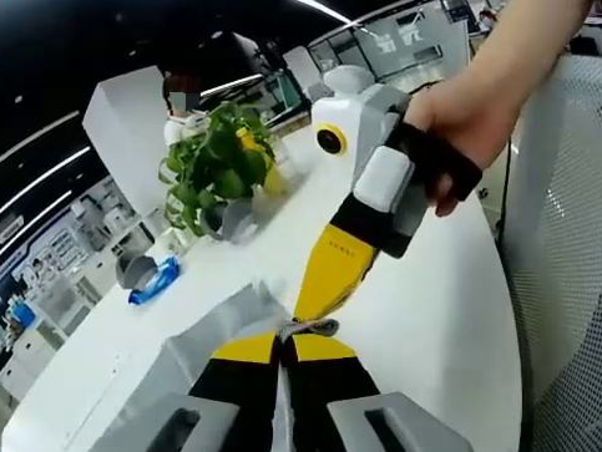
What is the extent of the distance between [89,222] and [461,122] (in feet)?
12.631

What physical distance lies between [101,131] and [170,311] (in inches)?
150.00

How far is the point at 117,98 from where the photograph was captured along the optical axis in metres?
2.536

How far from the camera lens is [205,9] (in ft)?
8.075

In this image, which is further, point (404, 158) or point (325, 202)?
point (325, 202)

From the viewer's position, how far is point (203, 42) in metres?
3.299

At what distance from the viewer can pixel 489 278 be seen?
0.675 ft

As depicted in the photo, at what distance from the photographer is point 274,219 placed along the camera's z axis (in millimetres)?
601

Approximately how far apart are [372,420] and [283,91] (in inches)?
77.50

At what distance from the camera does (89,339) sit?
1.779ft

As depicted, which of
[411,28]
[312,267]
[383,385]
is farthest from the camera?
[411,28]

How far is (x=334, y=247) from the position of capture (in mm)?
120

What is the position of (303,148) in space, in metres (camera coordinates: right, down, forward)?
(0.012, -0.340, 1.130)

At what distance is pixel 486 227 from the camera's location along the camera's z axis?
0.840 ft

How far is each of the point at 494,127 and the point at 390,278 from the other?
19.6cm

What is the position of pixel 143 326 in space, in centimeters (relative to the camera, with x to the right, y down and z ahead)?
(-33.4, 22.2, 46.4)

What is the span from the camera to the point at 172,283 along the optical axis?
0.592 m

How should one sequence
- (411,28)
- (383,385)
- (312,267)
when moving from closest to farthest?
1. (312,267)
2. (383,385)
3. (411,28)

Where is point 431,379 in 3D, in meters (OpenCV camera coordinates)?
(0.104, 0.123, 0.165)

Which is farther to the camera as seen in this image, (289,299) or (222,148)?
(222,148)

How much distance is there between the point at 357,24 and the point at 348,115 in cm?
615.2

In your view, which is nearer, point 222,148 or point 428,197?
point 428,197

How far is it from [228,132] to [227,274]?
357mm
